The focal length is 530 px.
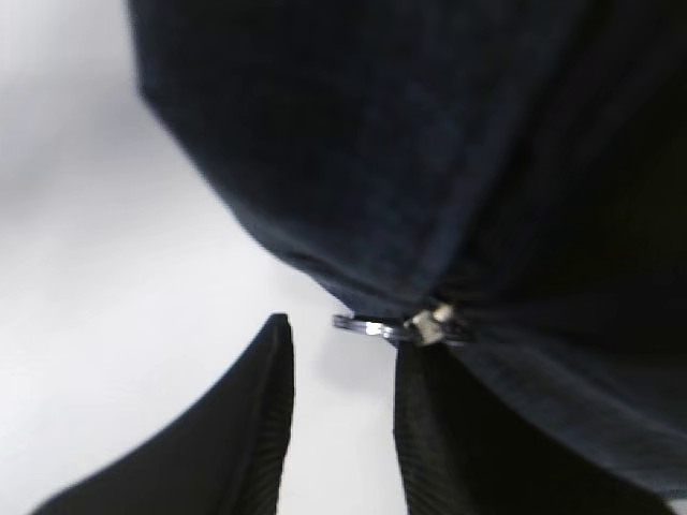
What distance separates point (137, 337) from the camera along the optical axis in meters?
0.184

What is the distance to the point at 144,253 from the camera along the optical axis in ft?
0.638

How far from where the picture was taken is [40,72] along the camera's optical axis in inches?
9.06

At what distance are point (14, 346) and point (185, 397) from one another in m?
0.068

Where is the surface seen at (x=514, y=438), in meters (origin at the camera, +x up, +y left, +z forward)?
(-0.027, -0.023, 0.072)

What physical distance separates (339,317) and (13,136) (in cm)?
16.1

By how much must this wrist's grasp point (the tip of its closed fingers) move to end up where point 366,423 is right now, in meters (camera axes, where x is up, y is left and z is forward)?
(-0.033, -0.008, 0.045)

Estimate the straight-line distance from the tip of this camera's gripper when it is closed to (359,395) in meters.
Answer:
0.055

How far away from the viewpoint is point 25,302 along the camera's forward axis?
19.4cm

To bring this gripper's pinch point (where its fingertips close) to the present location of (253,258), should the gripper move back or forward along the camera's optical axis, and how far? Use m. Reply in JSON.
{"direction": "forward", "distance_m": 0.067}

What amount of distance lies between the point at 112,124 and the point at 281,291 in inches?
4.04

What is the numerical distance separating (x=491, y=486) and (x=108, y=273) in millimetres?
169

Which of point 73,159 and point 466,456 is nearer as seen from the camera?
point 466,456

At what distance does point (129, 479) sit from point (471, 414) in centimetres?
4.7

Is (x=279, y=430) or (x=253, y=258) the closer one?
(x=279, y=430)

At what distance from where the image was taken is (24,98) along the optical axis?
0.746ft

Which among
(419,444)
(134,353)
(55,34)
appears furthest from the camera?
(55,34)

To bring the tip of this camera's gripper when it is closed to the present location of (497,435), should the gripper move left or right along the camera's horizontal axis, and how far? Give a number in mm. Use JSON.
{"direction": "right", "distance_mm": 22}

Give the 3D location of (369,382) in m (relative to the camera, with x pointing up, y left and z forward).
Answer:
(-0.047, -0.008, 0.170)

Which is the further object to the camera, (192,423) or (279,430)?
(279,430)

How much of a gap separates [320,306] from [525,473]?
0.121 meters

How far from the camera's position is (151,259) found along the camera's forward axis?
19.3 cm

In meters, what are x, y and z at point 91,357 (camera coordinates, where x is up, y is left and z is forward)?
(-0.042, 0.088, 0.184)

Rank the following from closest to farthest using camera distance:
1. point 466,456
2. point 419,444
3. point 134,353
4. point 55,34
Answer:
point 466,456 → point 419,444 → point 134,353 → point 55,34

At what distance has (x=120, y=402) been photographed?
0.584 ft

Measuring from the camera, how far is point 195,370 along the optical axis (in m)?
0.178

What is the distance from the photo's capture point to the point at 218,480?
62 millimetres
